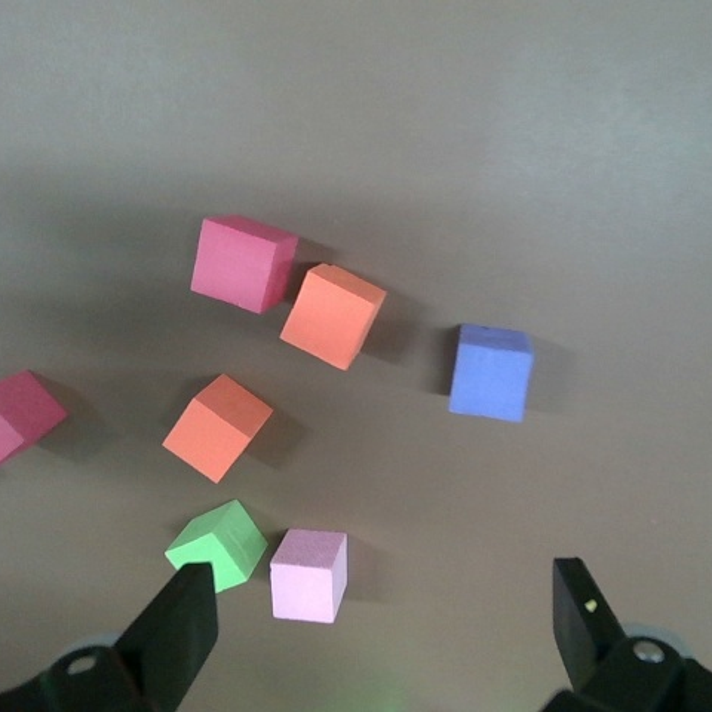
1. If you were moving the green cube at (223,537) instead, would you move it right or left, as the camera sees it, to put it dead centre?
right
2. A person stands across from the camera looking straight at it. To that person, is the orange block at (335,310) on the right or left side of the green cube at (223,537)?
left
3. If paint floods the photo upward from the bottom, does the orange block at (335,310) stay clear of it longer than the purple foam cube at (309,562)?
yes
